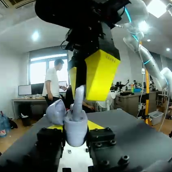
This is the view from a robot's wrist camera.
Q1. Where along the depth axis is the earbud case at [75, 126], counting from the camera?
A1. 7.3 cm.

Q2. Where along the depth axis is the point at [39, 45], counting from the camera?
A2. 245.4 cm.

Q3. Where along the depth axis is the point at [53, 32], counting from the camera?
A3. 200.5 cm.

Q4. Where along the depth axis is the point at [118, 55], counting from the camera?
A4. 7.0 cm.

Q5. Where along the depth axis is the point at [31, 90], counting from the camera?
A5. 237.6 cm.

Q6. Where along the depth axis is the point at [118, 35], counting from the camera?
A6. 248.9 cm.

